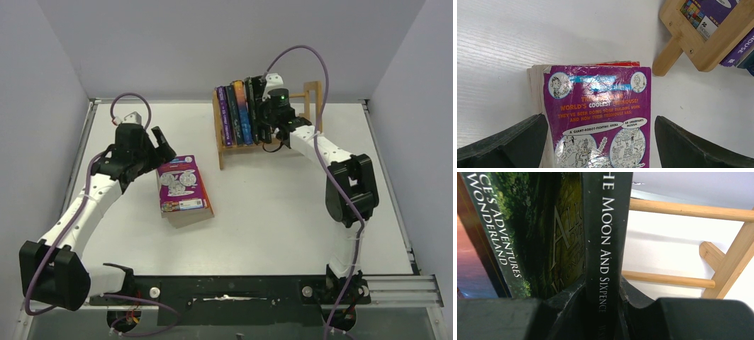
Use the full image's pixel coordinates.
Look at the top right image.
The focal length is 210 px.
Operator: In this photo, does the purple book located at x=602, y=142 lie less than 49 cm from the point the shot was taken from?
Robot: Yep.
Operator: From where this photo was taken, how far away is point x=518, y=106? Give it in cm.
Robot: Approx. 28.3 cm.
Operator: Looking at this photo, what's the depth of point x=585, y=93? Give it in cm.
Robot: Approx. 19.5 cm.
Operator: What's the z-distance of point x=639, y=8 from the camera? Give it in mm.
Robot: Approx. 358 mm.
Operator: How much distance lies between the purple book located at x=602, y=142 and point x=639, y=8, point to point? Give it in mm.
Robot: Approx. 246 mm.
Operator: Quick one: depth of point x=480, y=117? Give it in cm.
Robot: Approx. 26.5 cm.
